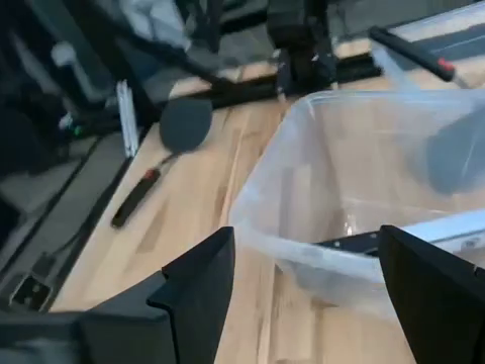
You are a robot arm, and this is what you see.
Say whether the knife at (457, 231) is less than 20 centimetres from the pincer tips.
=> no
